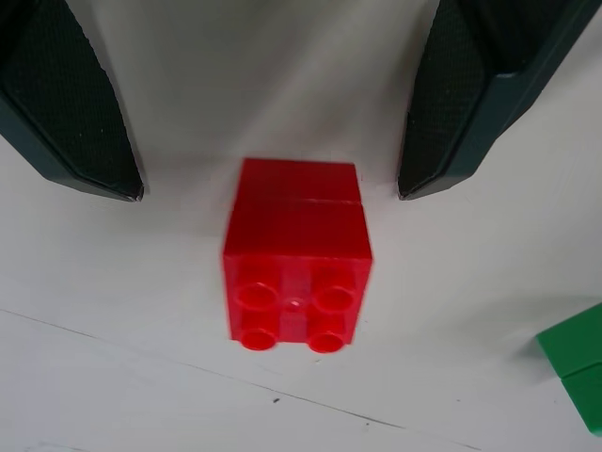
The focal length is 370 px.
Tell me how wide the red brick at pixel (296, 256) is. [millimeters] 31 millimeters.
